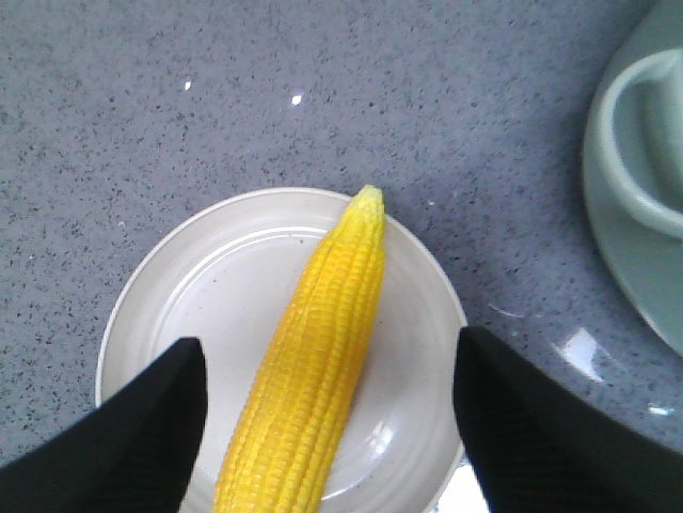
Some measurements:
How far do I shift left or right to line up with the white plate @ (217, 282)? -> That's 6.1 centimetres to the left.
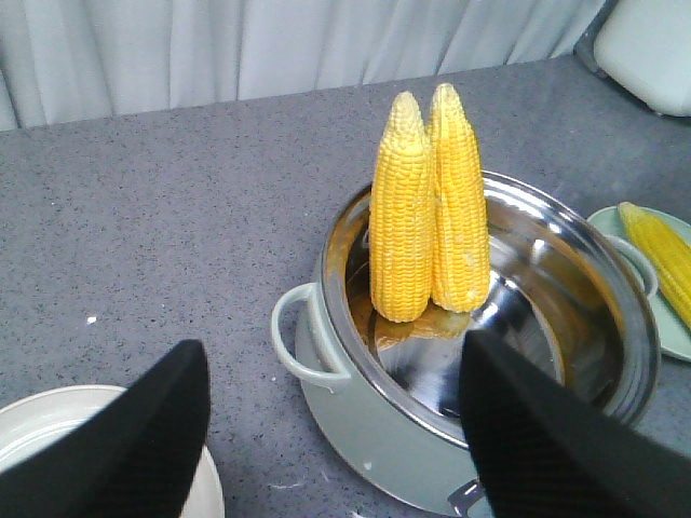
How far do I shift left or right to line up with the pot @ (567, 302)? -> That's 19.1 centimetres to the right.
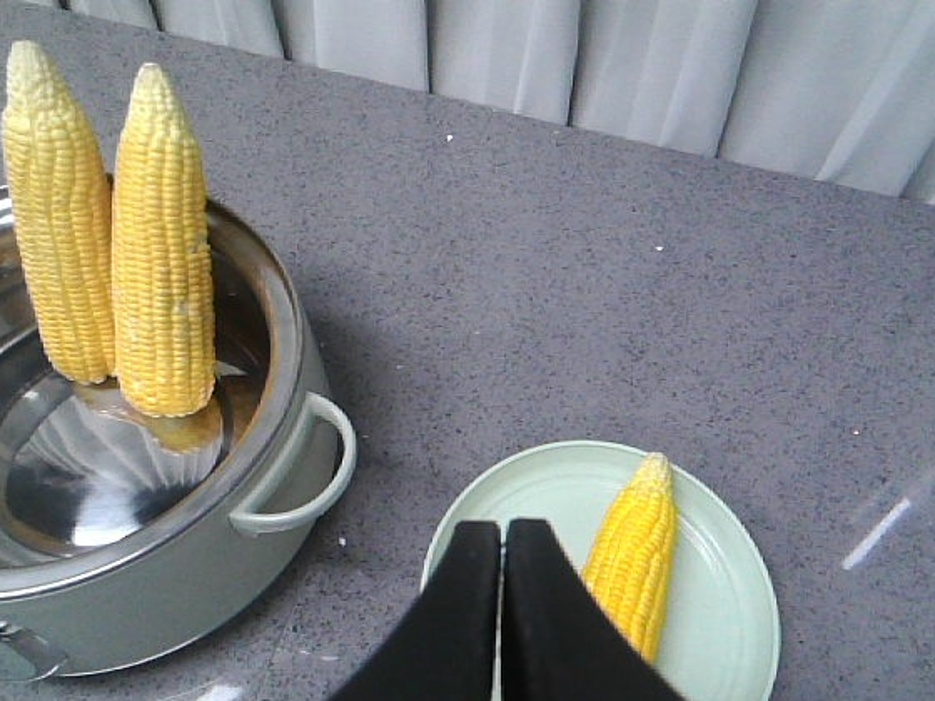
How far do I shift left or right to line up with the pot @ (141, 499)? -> That's 19.5 centimetres to the left.
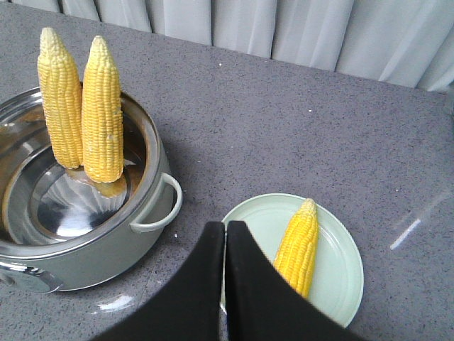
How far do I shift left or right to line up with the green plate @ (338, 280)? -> That's 14.3 centimetres to the right.
